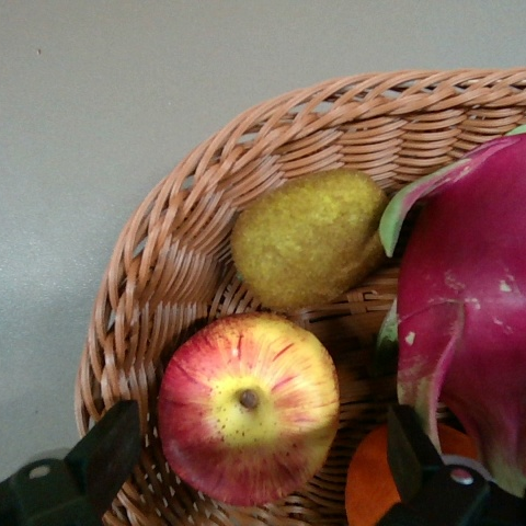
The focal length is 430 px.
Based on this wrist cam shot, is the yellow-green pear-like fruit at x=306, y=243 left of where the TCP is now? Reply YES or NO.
NO

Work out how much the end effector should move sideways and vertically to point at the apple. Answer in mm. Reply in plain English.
Correction is 4mm to the left and 20mm up.

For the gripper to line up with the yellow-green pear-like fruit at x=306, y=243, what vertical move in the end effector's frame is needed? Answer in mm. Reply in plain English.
Looks like 71mm up.

